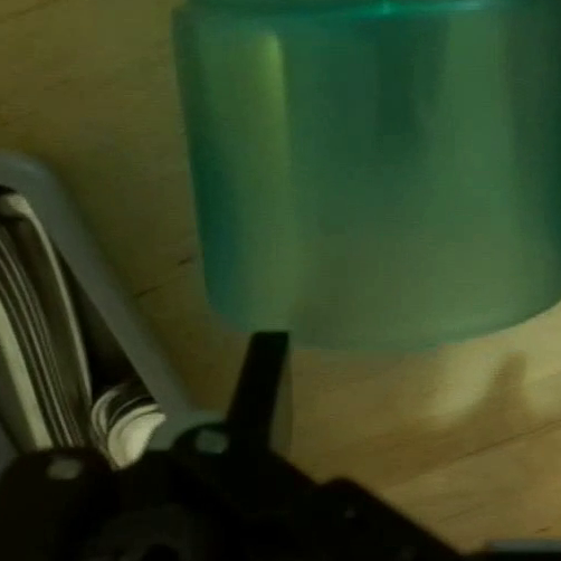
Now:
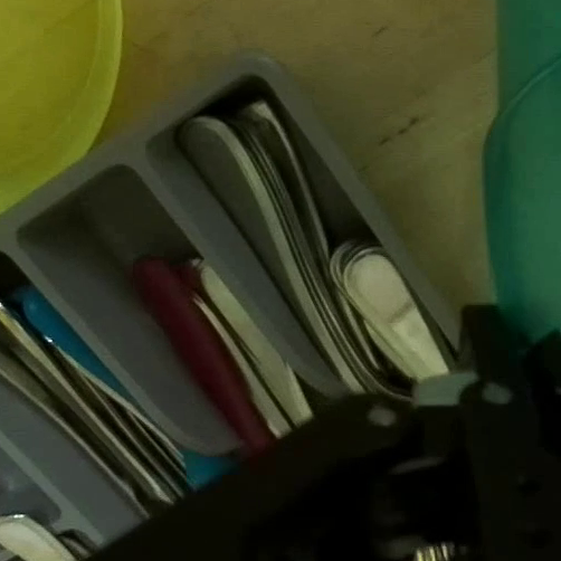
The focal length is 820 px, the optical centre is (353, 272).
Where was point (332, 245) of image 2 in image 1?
[98, 384]
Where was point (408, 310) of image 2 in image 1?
hidden
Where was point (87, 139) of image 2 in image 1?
out of view
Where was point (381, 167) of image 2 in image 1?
[176, 290]
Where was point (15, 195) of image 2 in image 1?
out of view
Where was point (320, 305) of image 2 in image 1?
hidden
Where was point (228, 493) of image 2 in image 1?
on the gripper
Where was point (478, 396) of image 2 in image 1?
on the gripper
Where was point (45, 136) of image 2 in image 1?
out of view
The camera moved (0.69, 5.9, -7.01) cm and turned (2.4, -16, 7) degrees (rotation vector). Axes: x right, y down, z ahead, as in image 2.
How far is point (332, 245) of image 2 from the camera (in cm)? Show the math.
Same point in image 1: (98, 384)
Lens distortion: small
Without the rotation = (98, 384) rotated by (-2.4, 16, -7) degrees = (350, 429)
Shift in y = 429 - 245 = 184 px
Pixels from centre = 429 - 272 = 157 px
Depth = (focal length * move down - pixels from centre * move ahead) / shift = (820 * 5.9 - 157 * (-7.01)) / 184 = (4838 - (-1100.57)) / 184 = 5938.57 / 184 = 32.3 cm
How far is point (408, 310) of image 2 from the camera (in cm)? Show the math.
Same point in image 1: hidden, so can't triangulate
Depth by eye ~ 31.0 cm
